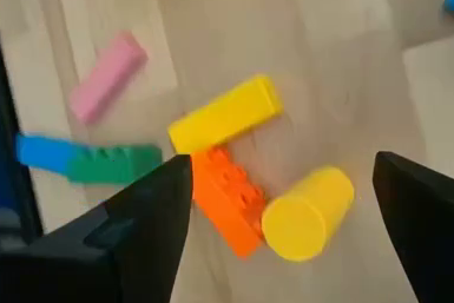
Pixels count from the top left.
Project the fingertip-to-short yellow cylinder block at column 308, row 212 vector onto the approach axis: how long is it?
37 mm

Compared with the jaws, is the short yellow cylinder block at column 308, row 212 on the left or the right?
right

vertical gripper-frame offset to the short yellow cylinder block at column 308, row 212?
down by 39 mm

